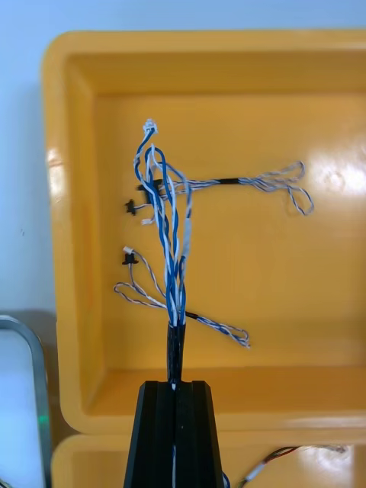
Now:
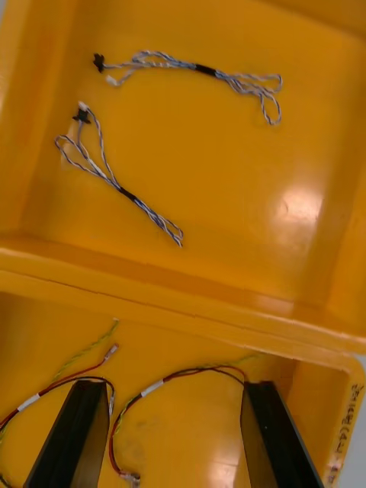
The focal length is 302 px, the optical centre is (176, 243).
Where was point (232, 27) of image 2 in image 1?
[243, 132]
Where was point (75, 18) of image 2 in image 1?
[99, 176]
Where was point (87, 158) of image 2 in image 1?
[144, 294]
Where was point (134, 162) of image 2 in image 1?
[186, 285]
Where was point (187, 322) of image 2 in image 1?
[279, 437]
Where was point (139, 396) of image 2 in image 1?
[246, 480]
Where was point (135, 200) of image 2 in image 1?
[198, 318]
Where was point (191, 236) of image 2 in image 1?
[255, 334]
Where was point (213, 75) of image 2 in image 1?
[237, 183]
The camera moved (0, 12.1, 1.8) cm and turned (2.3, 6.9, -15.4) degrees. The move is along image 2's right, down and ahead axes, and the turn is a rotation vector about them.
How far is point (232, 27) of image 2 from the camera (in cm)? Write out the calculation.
Same point in image 1: (243, 132)
Lens distortion: too large to triangulate
Estimated depth: about 27.3 cm
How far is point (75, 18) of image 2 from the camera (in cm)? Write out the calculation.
Same point in image 1: (99, 176)
Lens distortion: too large to triangulate
Estimated depth: about 25.6 cm
